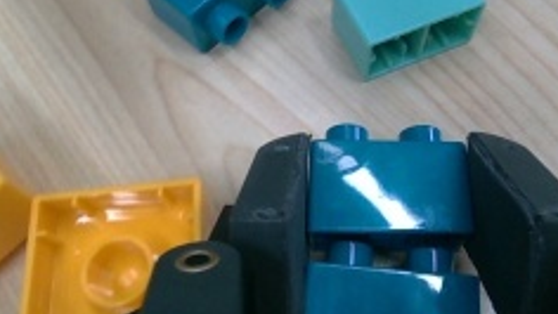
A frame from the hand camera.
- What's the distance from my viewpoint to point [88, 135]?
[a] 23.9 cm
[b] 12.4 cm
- b
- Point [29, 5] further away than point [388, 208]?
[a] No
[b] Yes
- b
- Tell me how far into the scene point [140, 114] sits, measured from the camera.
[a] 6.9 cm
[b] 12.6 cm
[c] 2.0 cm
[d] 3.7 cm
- b
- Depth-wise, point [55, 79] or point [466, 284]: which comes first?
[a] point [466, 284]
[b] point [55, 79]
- a
